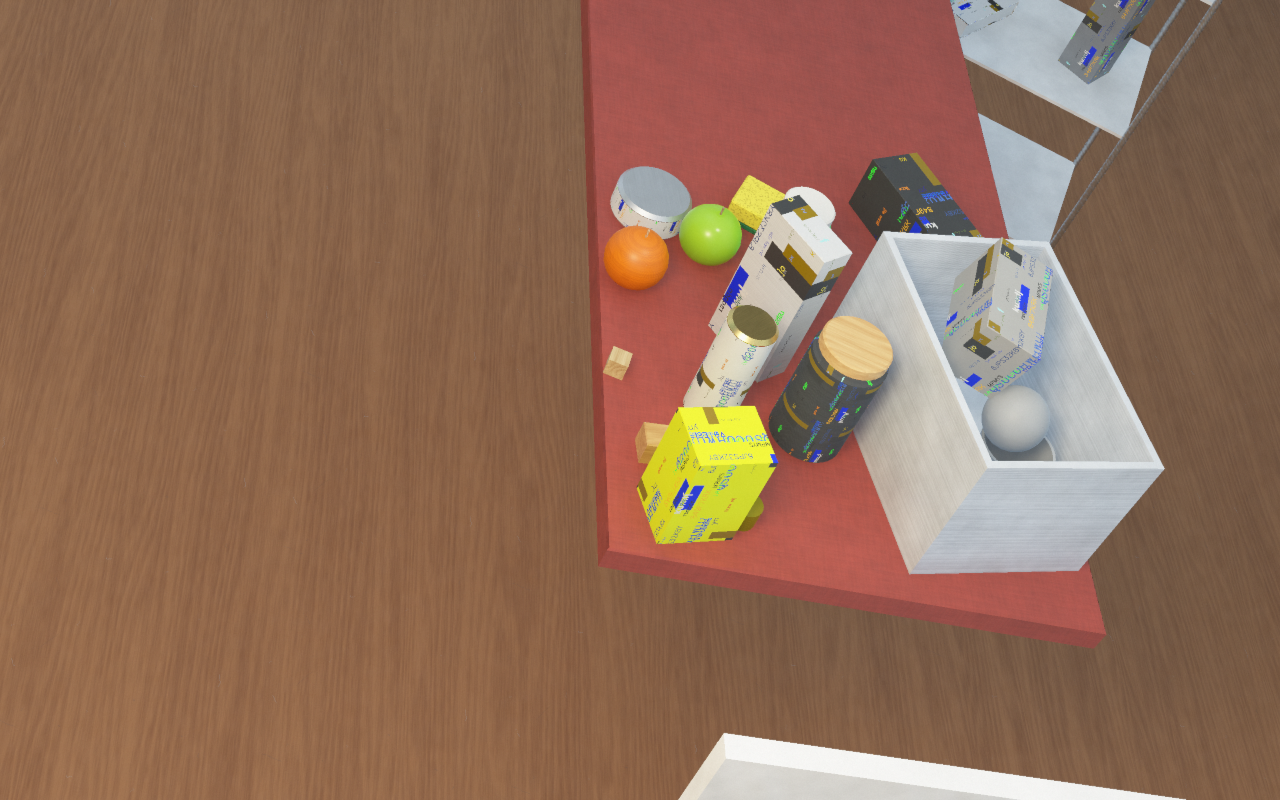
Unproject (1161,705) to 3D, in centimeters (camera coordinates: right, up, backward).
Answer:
(85.5, -50.1, -305.7)

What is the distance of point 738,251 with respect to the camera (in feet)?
6.724

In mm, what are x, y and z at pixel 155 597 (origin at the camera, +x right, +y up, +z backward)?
(-669, -273, -2575)

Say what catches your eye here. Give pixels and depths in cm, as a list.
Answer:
- ball (1015, 419): 181.7 cm

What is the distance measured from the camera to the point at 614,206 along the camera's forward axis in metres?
2.012

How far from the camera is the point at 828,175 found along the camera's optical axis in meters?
2.192

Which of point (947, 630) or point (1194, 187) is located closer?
point (947, 630)

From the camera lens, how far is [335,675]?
2.587 meters

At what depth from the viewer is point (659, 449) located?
1.728 metres

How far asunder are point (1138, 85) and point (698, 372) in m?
1.659

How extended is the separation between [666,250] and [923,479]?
0.363 m

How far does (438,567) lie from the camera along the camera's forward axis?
2.764 m

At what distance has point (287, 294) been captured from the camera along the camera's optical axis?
9.910 feet

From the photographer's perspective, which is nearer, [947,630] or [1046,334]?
[1046,334]

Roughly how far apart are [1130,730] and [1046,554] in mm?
1266

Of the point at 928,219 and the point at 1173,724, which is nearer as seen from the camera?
the point at 928,219

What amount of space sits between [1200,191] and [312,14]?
6.422 feet

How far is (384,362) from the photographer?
2993 mm
